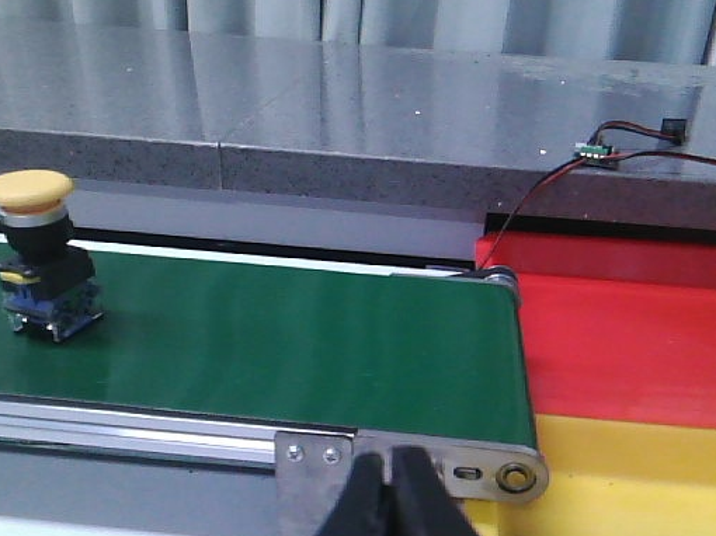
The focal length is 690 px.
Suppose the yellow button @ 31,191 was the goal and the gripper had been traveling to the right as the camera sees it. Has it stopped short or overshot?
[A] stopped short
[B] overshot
[B]
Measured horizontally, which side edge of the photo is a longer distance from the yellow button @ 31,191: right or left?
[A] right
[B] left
[A]
